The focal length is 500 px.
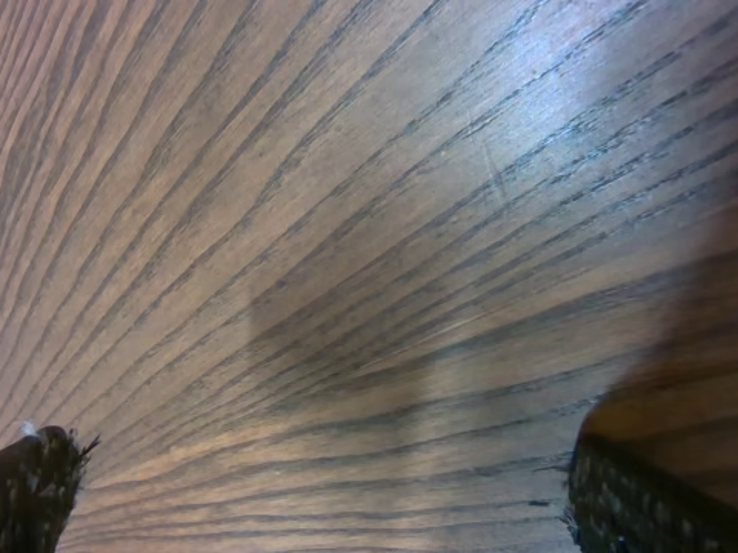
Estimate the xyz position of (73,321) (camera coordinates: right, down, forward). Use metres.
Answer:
(-0.111, 0.017, 0.179)

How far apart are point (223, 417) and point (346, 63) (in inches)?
4.30

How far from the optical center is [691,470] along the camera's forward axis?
91 millimetres

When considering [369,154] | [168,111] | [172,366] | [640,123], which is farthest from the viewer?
[172,366]

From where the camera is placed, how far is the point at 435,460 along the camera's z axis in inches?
4.63

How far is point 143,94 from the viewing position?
0.410ft

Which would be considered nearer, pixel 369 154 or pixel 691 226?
pixel 691 226

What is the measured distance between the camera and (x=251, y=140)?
0.373 ft

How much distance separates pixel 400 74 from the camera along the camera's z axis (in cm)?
9.3

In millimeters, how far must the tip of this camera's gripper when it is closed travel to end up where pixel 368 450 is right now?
34

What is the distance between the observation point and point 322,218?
11.1cm

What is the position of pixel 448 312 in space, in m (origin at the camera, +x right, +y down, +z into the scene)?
(0.016, 0.007, 0.104)

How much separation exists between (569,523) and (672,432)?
1.21 inches

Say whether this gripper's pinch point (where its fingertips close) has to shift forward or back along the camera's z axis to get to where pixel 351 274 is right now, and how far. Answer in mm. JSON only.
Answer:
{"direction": "forward", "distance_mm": 18}

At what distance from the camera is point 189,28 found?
0.367 ft

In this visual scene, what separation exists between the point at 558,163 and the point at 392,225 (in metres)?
0.033

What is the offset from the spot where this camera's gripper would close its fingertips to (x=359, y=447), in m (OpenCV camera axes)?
(0.005, 0.010, 0.034)

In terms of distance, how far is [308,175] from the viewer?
0.359ft

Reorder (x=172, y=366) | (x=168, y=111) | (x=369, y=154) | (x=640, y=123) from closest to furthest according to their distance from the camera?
(x=640, y=123) < (x=369, y=154) < (x=168, y=111) < (x=172, y=366)

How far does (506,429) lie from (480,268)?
3.5cm

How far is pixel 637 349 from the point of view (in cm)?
8.9

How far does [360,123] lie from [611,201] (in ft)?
0.157

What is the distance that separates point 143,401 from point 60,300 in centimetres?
5.1

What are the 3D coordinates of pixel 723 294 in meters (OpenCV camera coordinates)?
(0.055, 0.003, 0.081)

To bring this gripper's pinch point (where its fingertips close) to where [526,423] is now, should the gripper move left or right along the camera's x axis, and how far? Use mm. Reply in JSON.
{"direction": "right", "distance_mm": 39}

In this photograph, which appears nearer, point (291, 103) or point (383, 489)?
point (291, 103)
